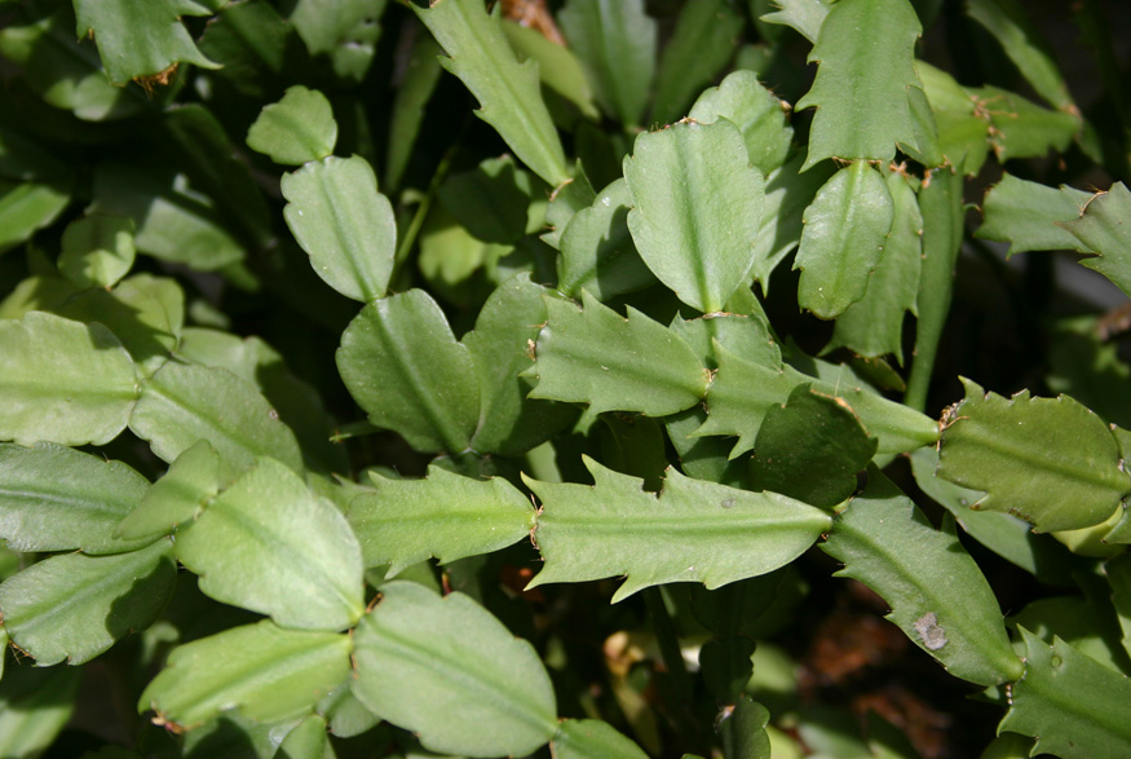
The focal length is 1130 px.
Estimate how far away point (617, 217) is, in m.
0.202
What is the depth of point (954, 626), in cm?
18.6
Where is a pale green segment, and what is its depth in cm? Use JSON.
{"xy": [666, 532], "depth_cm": 18.3}
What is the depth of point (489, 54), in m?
0.214
